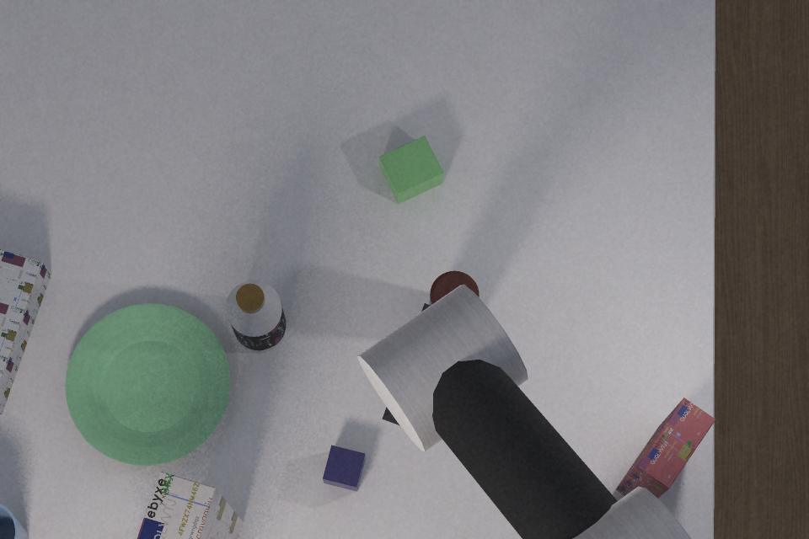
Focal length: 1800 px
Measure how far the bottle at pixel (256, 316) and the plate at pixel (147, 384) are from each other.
0.19 meters

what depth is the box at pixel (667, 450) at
1.84 meters

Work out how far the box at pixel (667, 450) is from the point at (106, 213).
0.71 meters

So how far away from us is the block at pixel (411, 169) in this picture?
2.06 meters

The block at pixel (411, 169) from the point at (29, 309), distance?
0.46 meters

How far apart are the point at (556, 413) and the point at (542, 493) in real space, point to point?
0.53 meters

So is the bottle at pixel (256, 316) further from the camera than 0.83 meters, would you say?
yes

